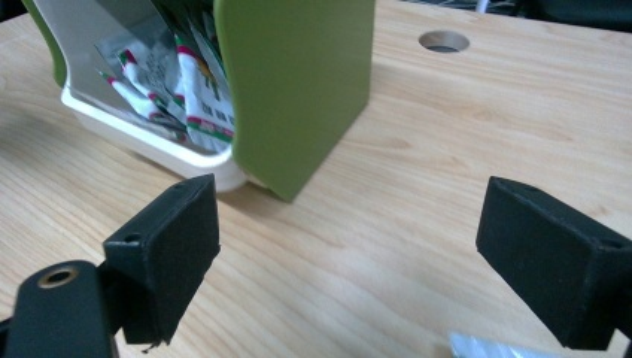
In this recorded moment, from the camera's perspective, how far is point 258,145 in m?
0.150

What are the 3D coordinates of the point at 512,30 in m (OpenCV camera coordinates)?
(0.207, -0.156, 0.339)

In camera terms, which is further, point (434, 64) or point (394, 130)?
point (434, 64)

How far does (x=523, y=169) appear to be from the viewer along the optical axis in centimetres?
21.0

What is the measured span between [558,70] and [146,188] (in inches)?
13.77

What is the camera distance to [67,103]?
188 mm

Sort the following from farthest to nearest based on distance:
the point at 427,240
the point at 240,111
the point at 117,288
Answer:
the point at 427,240 → the point at 240,111 → the point at 117,288

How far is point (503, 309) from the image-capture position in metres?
0.153

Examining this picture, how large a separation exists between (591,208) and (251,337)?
20.2 cm

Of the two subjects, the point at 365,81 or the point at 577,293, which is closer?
the point at 577,293

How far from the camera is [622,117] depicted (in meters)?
0.237

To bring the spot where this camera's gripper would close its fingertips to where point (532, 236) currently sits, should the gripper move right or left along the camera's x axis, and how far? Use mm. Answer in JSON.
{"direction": "right", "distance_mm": 42}

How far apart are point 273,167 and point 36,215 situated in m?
0.169

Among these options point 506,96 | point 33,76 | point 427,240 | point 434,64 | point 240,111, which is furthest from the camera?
point 33,76

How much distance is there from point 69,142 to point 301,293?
23.1 centimetres

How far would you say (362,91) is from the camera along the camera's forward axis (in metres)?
0.245

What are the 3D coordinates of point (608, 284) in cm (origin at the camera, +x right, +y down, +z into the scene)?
(5.6, 2.0, 6.1)

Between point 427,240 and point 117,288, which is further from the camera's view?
point 427,240

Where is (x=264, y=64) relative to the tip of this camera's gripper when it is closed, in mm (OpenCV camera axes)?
(-30, -54, 21)

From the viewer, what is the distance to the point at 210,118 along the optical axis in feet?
0.567

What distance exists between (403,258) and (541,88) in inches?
8.09

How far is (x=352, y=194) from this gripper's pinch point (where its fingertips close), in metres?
0.094

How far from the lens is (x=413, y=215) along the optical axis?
7.57 inches

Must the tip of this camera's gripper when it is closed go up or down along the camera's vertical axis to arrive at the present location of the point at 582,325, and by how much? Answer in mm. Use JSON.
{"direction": "down", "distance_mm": 23}

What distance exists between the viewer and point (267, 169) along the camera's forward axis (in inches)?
6.41

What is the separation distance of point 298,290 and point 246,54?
0.114m

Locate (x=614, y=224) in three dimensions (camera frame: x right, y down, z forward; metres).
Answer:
(0.167, 0.026, 0.179)
